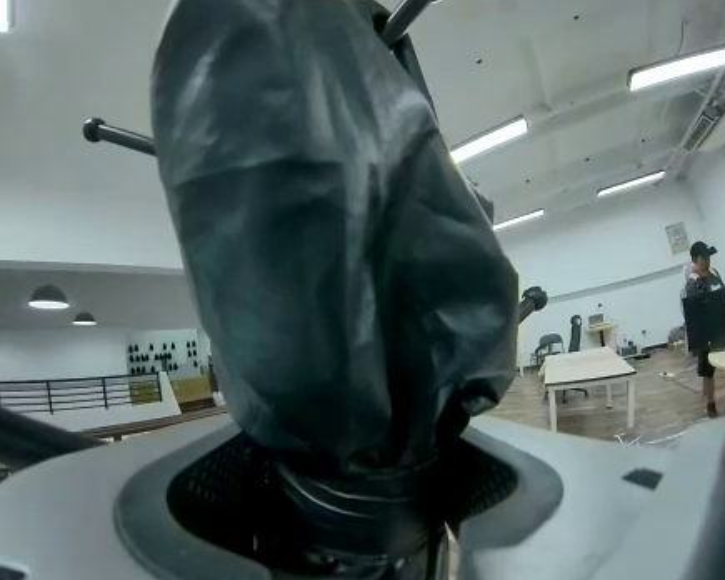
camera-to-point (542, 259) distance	4.89 m
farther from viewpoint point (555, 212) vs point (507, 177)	Point (555, 212)
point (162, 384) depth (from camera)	6.12 m
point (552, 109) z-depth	2.25 m
